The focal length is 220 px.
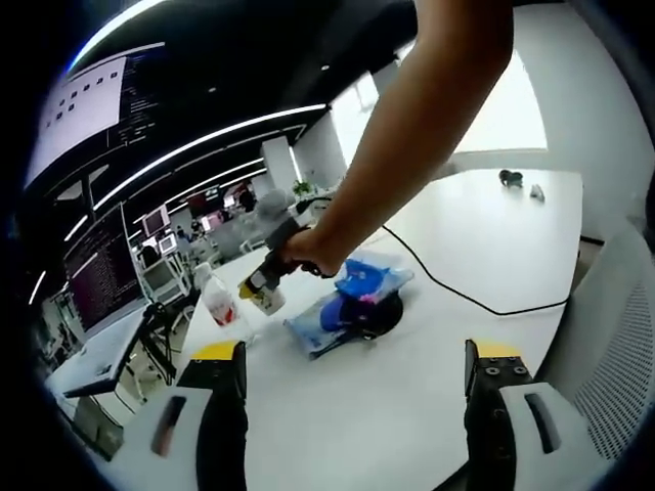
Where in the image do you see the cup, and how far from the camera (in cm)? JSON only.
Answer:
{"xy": [270, 301], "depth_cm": 36.8}

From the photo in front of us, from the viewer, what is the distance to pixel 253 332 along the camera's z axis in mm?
385

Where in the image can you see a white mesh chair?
(614,338)

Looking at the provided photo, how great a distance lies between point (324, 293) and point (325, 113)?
5.217m

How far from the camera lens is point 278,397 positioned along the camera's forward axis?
24.0 cm

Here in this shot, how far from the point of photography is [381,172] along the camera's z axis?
0.605ft

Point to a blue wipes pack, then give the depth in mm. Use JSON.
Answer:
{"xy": [348, 303], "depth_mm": 380}

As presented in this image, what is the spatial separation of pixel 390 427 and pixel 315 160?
6235 mm

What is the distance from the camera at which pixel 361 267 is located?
1.372 ft

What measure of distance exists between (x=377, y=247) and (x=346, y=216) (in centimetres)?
43.4

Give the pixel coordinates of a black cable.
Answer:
(462,295)

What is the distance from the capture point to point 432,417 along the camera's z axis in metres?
0.166

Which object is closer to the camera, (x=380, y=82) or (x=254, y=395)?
(x=254, y=395)

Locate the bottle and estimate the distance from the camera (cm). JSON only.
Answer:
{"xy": [218, 303], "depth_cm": 32.2}

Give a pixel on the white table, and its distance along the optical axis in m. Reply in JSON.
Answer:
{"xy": [491, 239], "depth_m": 0.467}

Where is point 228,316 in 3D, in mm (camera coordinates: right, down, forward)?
(-218, 114, 332)

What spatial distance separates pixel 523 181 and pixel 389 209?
1.252 meters

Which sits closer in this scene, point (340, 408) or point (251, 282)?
point (340, 408)

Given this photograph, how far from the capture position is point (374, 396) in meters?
0.216

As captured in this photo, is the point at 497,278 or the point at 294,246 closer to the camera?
the point at 294,246

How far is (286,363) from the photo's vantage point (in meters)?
0.302

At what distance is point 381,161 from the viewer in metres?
0.179

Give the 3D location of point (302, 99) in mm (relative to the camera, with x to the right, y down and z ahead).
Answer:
(-978, -3125, 3543)
